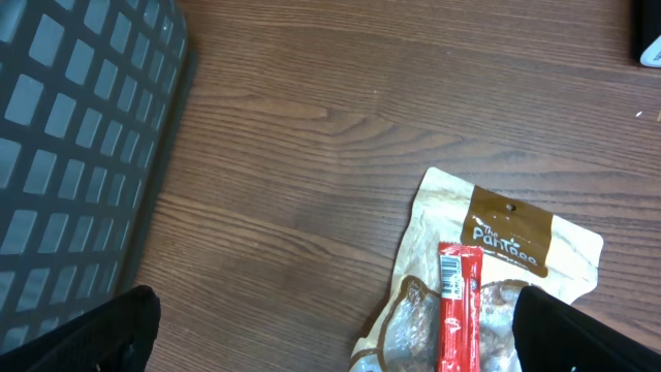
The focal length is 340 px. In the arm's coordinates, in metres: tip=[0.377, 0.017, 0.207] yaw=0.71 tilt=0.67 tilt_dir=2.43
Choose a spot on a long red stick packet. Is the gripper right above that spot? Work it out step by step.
Long red stick packet: pixel (460, 256)
Where the gripper would land: (357, 273)
Offset right in the picture ≈ 0.082 m
Offset up in the picture ≈ 0.015 m
Picture right, in the arm's axes = (cos(yaw), sin(yaw)) = (cos(0.71), sin(0.71)) = (0.758, 0.652)
Picture up, in the arm's axes = (-sin(yaw), cos(yaw)) = (-0.652, 0.758)
Move = offset right × picture right + offset up × picture up = 0.082 × (0.758, 0.652) + 0.015 × (-0.652, 0.758) = (0.052, 0.065) m
Target = tip + move = (0.377, 0.017) + (0.052, 0.065) = (0.429, 0.082) m
Distance to move = √(0.052² + 0.065²) = 0.083 m
Lined up (within 0.02 m)? 0.083 ≥ 0.02, so no
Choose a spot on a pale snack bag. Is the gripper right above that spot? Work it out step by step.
Pale snack bag: pixel (542, 252)
Where the gripper would land: (357, 273)
Offset right in the picture ≈ 0.150 m
Offset up in the picture ≈ 0.019 m
Picture right, in the arm's axes = (cos(yaw), sin(yaw)) = (cos(0.71), sin(0.71)) = (0.758, 0.652)
Picture up, in the arm's axes = (-sin(yaw), cos(yaw)) = (-0.652, 0.758)
Move = offset right × picture right + offset up × picture up = 0.150 × (0.758, 0.652) + 0.019 × (-0.652, 0.758) = (0.101, 0.112) m
Target = tip + move = (0.377, 0.017) + (0.101, 0.112) = (0.478, 0.129) m
Distance to move = √(0.101² + 0.112²) = 0.151 m
Lined up (within 0.02 m)? 0.151 ≥ 0.02, so no
